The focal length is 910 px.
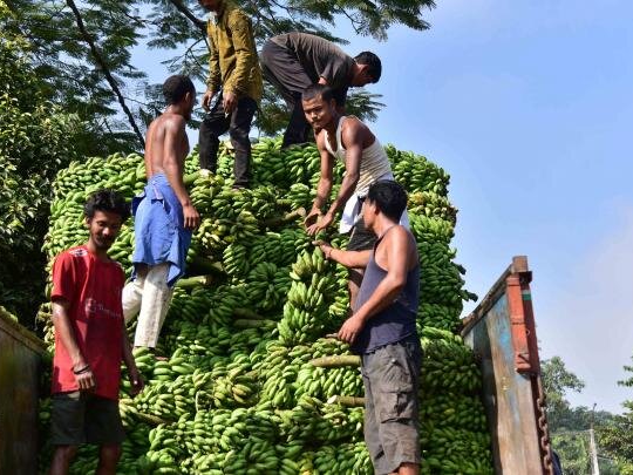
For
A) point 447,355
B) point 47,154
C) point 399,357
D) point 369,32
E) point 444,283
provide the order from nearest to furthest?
point 399,357 < point 447,355 < point 444,283 < point 47,154 < point 369,32

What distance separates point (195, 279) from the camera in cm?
592

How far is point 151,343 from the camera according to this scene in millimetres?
5337

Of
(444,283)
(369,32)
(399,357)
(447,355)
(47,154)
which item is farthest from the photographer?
(369,32)

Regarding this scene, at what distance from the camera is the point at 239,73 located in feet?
23.0

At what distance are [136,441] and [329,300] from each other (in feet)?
4.84

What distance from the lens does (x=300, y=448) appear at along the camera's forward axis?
16.0 ft

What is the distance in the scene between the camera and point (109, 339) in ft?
15.2

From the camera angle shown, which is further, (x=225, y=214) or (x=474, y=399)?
(x=225, y=214)

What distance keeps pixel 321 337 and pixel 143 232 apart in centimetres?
125

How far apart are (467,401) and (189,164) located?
309 centimetres

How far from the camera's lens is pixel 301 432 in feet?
16.1

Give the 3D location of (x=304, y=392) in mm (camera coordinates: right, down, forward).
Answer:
(-69, 869, 5110)

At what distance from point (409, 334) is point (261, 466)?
3.46ft

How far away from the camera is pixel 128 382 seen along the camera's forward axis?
5.25 meters

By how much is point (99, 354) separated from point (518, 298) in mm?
2104

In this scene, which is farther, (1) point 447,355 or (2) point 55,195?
(2) point 55,195

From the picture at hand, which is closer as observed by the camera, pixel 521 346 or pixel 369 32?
pixel 521 346

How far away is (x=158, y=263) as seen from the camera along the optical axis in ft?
17.5

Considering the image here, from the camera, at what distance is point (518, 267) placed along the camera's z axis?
449 centimetres

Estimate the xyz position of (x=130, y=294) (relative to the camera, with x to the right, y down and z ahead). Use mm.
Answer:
(-1112, 344, 5414)

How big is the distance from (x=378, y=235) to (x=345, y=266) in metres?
0.97

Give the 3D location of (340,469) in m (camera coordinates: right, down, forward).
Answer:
(0.13, 1.24, 4.86)
